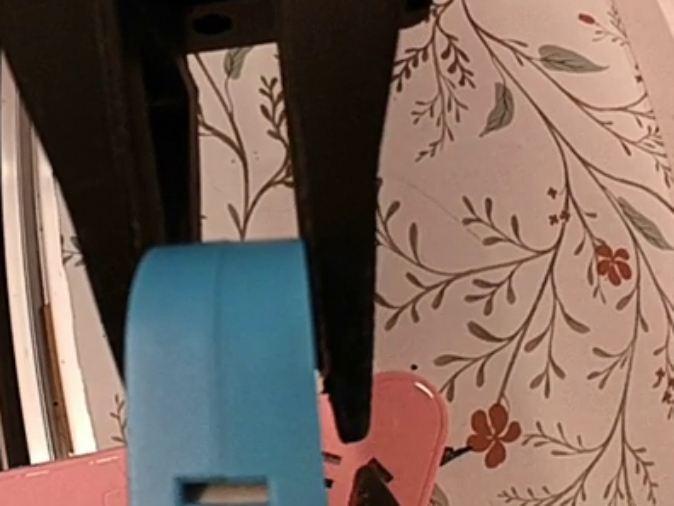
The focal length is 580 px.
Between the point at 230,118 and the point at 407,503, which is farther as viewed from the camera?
the point at 230,118

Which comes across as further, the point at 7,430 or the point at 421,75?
the point at 421,75

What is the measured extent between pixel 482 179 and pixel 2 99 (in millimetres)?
199

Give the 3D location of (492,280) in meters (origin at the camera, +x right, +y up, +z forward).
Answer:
(0.052, -0.010, 0.189)

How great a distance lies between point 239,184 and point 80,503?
117 millimetres

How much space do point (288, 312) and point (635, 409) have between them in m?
0.170

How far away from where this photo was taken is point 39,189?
199 millimetres

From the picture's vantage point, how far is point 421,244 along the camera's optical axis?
7.61 inches

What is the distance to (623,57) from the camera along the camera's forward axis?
8.86 inches

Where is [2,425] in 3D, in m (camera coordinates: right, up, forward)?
(-0.112, -0.062, 0.171)

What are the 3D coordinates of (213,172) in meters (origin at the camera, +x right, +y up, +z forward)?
(-0.044, 0.028, 0.201)

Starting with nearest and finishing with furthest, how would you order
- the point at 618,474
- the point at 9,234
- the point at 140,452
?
the point at 140,452
the point at 618,474
the point at 9,234

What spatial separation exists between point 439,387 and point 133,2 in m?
0.146

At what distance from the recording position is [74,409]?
6.79 inches

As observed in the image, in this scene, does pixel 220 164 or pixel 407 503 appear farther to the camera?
pixel 220 164

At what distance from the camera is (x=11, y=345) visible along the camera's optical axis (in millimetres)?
182

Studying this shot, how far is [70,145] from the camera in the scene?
0.058m

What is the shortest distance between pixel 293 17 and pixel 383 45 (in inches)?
0.40

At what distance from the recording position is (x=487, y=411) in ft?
0.573

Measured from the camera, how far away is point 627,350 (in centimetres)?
18.2

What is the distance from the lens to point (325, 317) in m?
0.067

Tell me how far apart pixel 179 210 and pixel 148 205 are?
0.080 feet

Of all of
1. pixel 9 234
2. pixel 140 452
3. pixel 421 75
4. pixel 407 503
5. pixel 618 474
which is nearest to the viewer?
pixel 140 452
